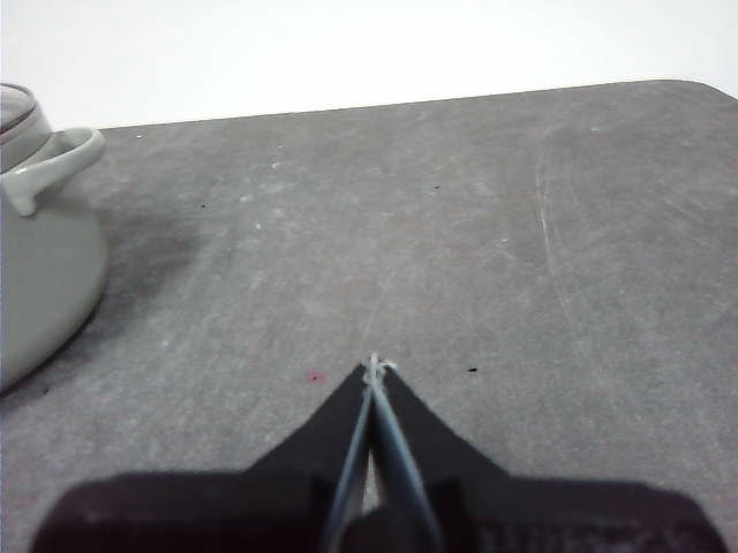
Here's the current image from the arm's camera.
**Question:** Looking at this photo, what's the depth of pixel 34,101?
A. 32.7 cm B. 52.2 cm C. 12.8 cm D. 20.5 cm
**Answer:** A. 32.7 cm

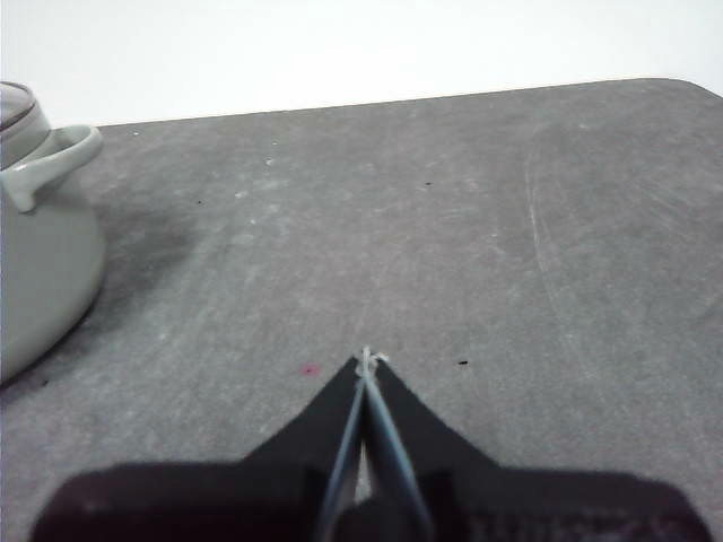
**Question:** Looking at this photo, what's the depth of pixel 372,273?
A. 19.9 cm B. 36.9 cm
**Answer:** B. 36.9 cm

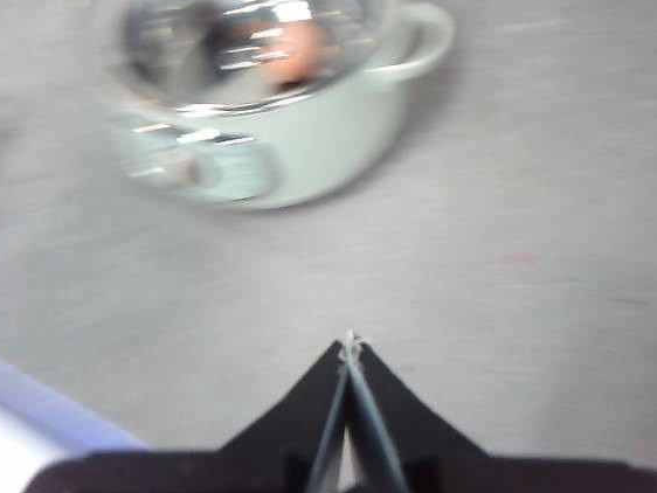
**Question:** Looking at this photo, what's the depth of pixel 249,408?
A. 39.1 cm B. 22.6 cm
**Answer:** A. 39.1 cm

